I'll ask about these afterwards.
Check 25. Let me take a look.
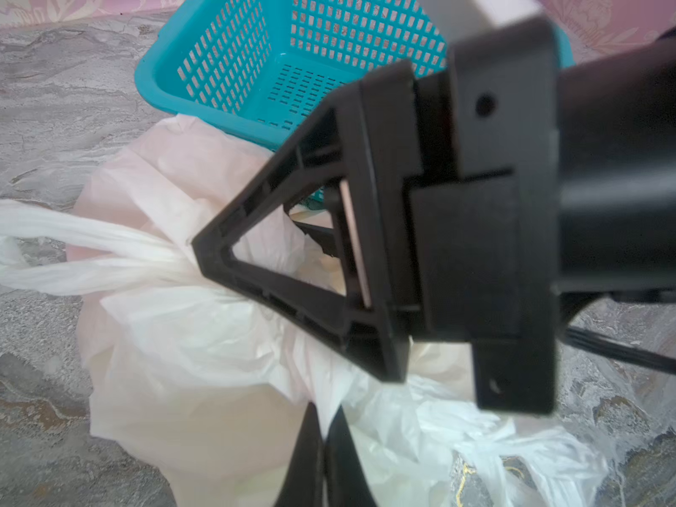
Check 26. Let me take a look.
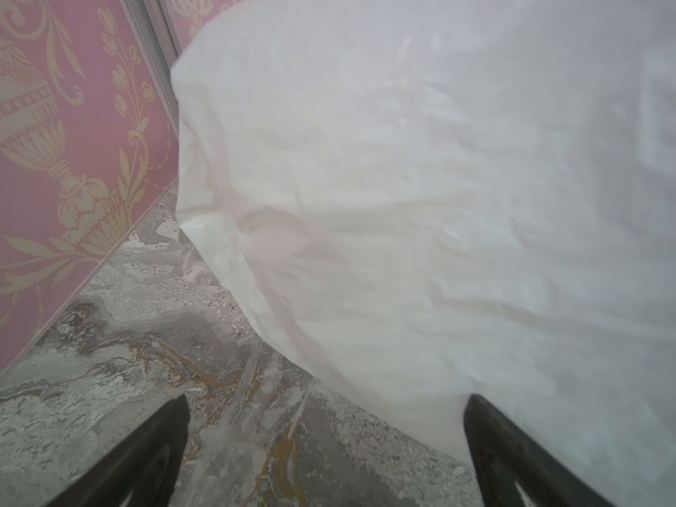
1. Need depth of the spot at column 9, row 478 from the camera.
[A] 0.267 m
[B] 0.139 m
B
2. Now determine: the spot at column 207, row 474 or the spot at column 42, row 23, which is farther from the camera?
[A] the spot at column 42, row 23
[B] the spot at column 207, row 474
A
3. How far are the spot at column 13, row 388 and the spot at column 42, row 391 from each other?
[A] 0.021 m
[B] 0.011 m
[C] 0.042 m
A
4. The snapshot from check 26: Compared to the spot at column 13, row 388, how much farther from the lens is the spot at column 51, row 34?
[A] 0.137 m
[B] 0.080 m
B
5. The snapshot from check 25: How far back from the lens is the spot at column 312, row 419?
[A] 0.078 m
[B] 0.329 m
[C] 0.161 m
A
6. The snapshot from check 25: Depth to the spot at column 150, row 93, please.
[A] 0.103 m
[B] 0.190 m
B
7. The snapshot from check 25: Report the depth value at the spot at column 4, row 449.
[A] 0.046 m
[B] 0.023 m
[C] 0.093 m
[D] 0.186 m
D
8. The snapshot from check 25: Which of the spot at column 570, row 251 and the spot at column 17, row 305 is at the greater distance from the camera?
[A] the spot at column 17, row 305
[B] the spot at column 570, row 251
A
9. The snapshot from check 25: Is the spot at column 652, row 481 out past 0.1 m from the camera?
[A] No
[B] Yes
B
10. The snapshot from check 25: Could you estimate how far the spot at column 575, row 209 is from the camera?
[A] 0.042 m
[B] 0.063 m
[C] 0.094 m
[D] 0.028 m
B
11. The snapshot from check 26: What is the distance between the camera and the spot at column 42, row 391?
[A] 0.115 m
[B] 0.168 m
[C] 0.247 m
B
